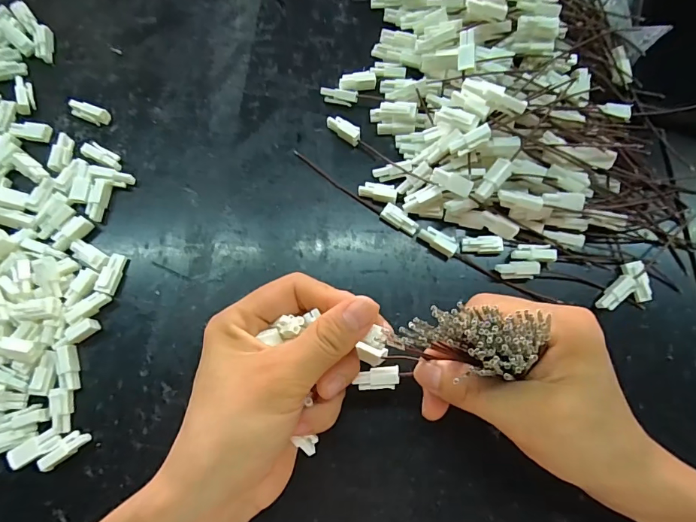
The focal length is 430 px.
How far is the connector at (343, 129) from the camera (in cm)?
29.2
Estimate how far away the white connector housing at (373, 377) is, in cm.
22.3
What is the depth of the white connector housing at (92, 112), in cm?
29.2
